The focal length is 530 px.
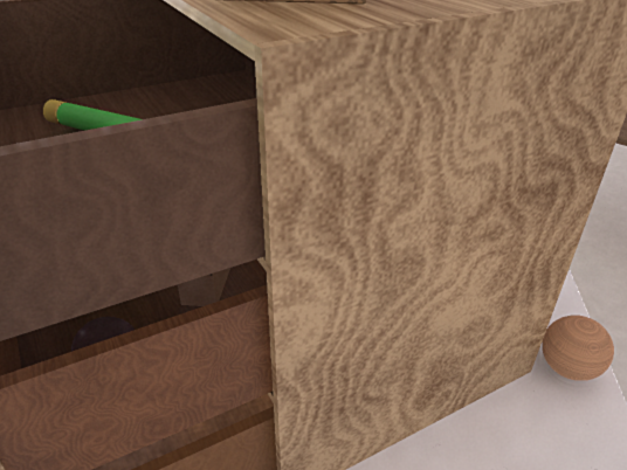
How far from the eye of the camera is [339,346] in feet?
1.043

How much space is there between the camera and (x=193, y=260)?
0.246 meters

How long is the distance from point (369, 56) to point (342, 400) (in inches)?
8.80

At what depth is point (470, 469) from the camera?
40.5 cm

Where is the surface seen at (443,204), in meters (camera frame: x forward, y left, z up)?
(0.297, -0.073, 0.017)

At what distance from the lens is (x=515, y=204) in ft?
1.090

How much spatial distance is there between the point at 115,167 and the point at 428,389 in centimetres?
29.5

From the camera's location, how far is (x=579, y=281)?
1843mm

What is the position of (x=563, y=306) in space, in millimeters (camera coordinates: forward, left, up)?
(555, -260, -75)

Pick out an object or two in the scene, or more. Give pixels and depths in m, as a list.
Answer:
- ball (578, 347): 0.445 m

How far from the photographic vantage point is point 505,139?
0.968 ft

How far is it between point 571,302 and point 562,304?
1.2 cm

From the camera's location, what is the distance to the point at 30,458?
10.18 inches

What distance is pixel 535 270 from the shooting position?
38.9 cm

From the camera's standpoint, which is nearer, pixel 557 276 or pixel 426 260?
pixel 426 260

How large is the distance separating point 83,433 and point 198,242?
0.388 ft

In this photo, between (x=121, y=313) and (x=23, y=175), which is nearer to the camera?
(x=23, y=175)

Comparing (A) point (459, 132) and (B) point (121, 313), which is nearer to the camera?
(A) point (459, 132)
